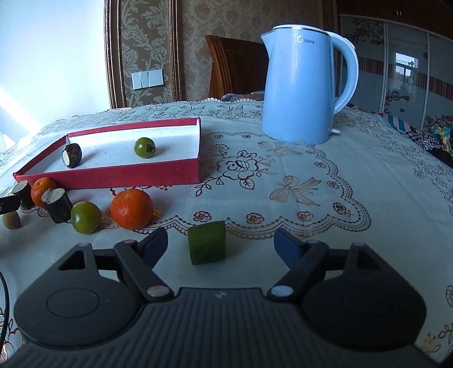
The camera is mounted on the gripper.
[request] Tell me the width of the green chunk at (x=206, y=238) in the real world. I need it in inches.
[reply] 1.1
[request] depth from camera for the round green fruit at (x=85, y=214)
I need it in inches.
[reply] 6.8
